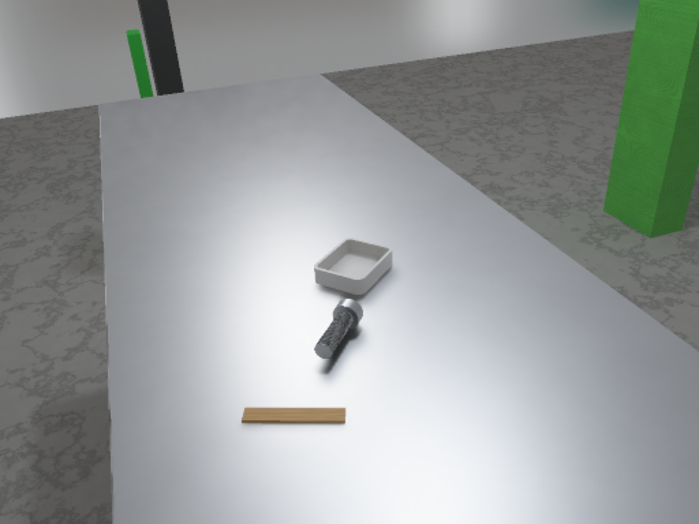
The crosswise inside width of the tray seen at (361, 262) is 63mm.
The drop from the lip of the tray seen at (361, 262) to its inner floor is 17mm.
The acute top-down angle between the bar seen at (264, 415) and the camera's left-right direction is 3°.
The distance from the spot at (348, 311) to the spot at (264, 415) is 153mm.
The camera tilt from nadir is 59°.
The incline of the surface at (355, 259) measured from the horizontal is 1°.
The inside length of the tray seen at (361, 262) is 79mm.
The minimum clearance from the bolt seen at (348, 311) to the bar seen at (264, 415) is 65mm.
